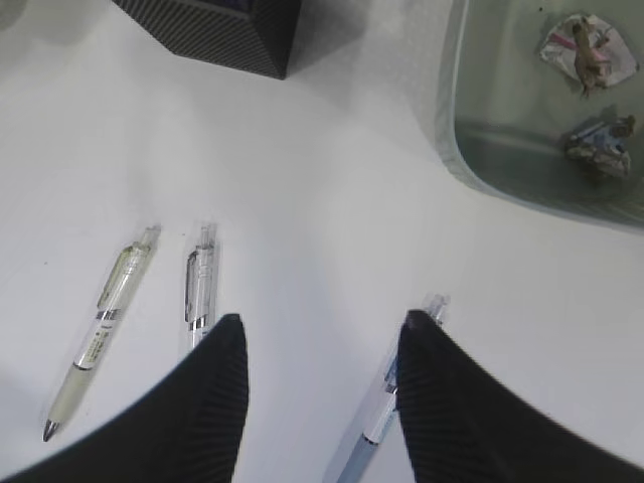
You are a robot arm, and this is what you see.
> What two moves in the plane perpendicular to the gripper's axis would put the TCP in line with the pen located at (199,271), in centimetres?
left: 7.0, down: 7.9
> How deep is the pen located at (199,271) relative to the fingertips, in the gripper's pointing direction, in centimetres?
16.4
